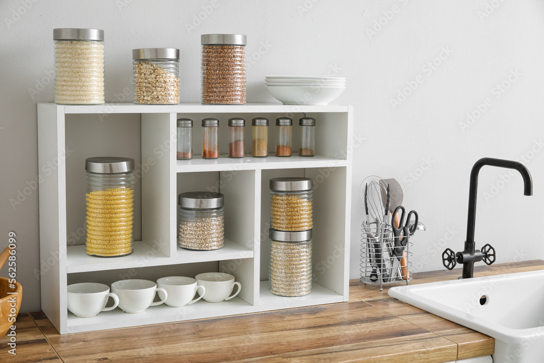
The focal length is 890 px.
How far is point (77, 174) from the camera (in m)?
1.862
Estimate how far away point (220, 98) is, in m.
1.826
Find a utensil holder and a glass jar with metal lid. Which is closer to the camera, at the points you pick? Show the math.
Utensil holder: pixel (383, 256), depth ≈ 207.9 cm
Glass jar with metal lid: pixel (110, 205), depth ≈ 177.1 cm
Compare the depths: 177.1 < 207.9
Answer: glass jar with metal lid
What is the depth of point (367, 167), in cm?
215.9
